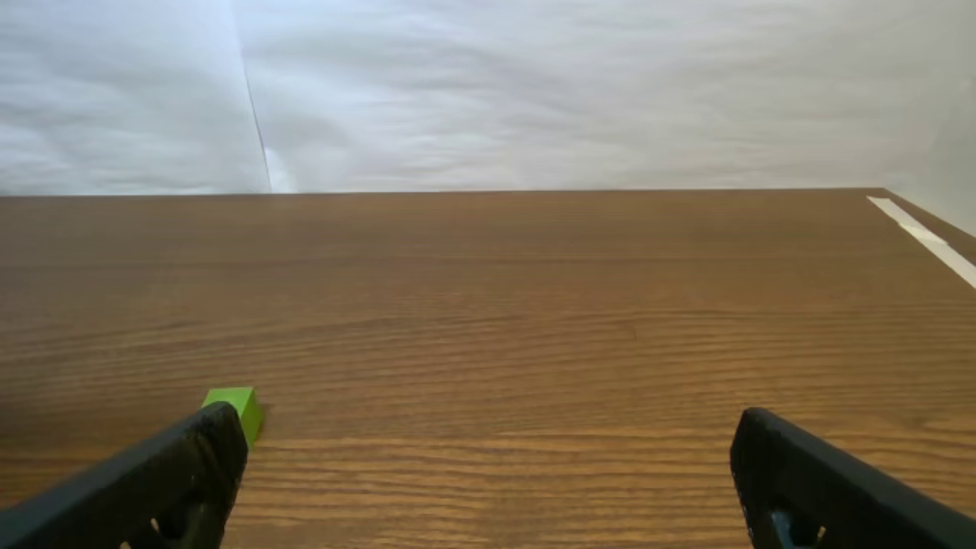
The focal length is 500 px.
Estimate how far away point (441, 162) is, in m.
0.608
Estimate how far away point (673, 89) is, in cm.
56.9
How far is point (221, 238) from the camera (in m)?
0.520
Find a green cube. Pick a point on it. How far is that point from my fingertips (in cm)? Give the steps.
Where the fingertips would meet: pixel (490, 427), depth ≈ 9.8 cm
Green cube: pixel (246, 398), depth ≈ 30.2 cm
Forward = object depth - fingertip depth = 30.2 - 9.8 = 20.4 cm
Right of the fingertips ≈ -14.8 cm
Down from the fingertips ≈ 4.3 cm
Distance = √(forward² + right² + down²) = √(20.4² + (-14.8)² + 4.3²) = 25.6 cm
